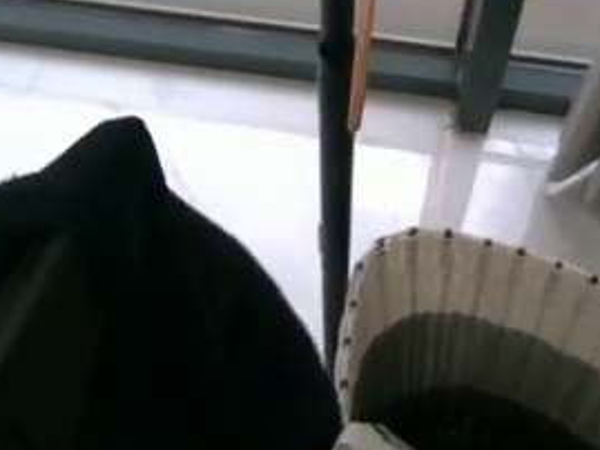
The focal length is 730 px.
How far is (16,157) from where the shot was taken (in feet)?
4.908

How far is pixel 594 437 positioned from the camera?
1101mm

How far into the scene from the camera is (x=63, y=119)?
1.545m

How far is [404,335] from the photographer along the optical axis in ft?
3.324
